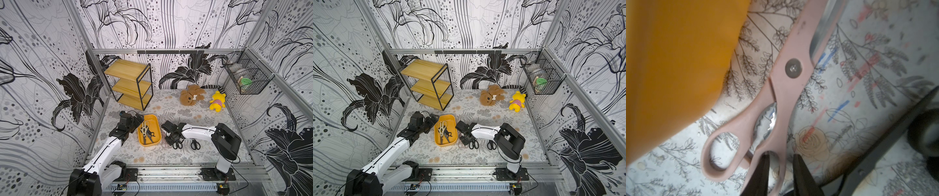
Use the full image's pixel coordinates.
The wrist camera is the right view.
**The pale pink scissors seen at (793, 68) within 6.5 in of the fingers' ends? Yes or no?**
Yes.

